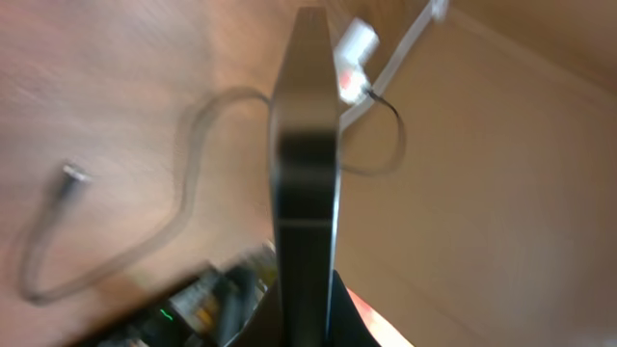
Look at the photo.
[request] What's the distance from my viewpoint to the surface at [516, 45]? In metres, please. Digits only.
[reply] 0.703
[request] What's the distance from my viewpoint to the surface at [167, 179]? In metres, please. Digits only.
[reply] 0.325
[request] What's the distance from my viewpoint to the surface at [591, 39]? In metres, please. Digits only.
[reply] 0.584
[request] What's the distance from my viewpoint to the surface at [407, 285]? In metres, please. Digits only.
[reply] 0.867
